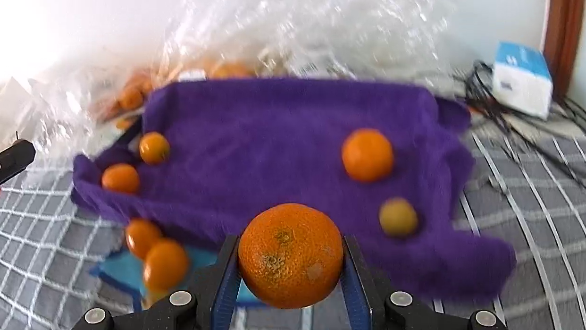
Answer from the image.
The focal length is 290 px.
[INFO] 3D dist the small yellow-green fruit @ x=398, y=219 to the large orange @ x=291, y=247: 11.5 centimetres
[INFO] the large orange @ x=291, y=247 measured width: 3.7 centimetres
